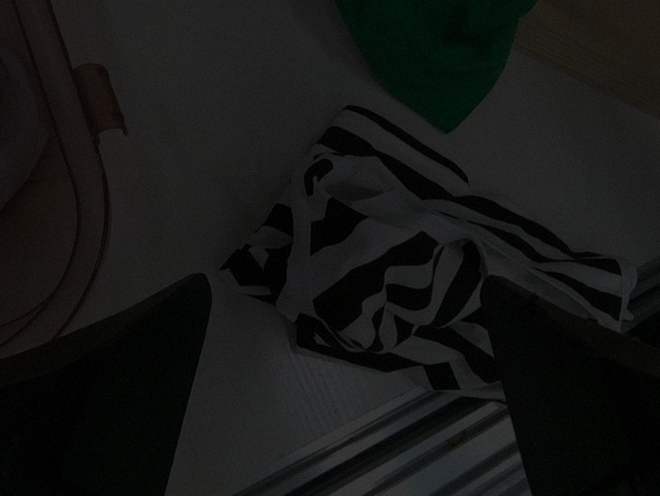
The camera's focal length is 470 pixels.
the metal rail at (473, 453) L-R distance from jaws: Right 9.9 cm
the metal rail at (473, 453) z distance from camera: 37.8 cm
